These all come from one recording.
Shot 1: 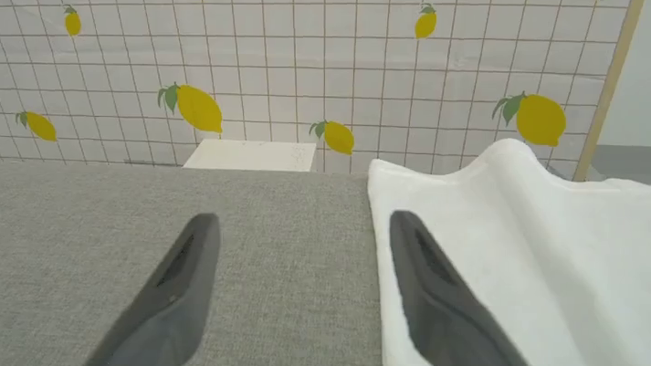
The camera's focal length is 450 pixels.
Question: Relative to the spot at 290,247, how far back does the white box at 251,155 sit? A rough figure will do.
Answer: Just about 57 centimetres.

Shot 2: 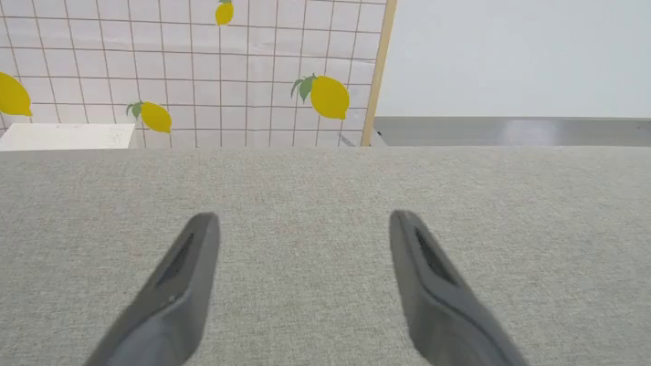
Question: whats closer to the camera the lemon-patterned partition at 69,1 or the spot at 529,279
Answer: The spot at 529,279, it seems.

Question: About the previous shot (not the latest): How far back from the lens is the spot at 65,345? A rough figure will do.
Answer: Its depth is about 18 centimetres.

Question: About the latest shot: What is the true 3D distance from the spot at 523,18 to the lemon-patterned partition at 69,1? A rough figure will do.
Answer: Just about 97 centimetres.

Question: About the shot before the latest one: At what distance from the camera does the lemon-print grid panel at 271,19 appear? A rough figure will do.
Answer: Around 73 centimetres.

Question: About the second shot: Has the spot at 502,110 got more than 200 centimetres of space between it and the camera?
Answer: Nope

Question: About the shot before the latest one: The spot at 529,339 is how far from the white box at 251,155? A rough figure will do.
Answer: It's about 67 centimetres.

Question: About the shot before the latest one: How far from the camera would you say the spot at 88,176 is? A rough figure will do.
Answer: About 31 centimetres from the camera.

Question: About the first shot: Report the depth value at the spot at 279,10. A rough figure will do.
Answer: 72 centimetres or so.

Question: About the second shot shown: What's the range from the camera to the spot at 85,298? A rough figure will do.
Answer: Close to 21 centimetres.

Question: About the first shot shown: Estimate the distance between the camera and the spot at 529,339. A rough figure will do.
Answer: About 18 centimetres.

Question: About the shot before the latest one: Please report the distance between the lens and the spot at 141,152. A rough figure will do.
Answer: 88 centimetres.

